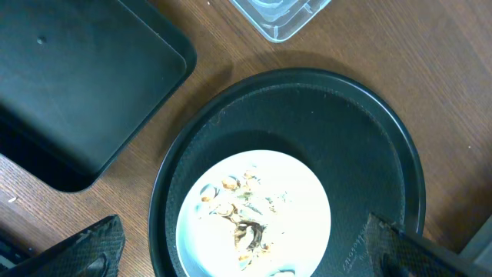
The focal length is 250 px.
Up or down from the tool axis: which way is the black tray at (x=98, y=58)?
For pointing at the black tray at (x=98, y=58), the required vertical shift in gripper coordinates is up.
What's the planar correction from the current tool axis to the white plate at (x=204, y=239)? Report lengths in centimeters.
The sideways and vertical offset from the gripper's axis to the white plate at (x=204, y=239) is 5.0 cm to the left and 16.4 cm down.
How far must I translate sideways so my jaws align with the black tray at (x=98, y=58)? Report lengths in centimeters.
Relative to the jaws, the side-to-side position of the black tray at (x=98, y=58) is 15.6 cm to the left.
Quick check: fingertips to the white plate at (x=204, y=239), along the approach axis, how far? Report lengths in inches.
For the fingertips to be even with the white plate at (x=204, y=239), the arm must advance 5.6 in.
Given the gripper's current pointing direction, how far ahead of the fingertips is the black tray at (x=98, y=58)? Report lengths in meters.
The remaining forward travel before the fingers are even with the black tray at (x=98, y=58) is 0.200 m.
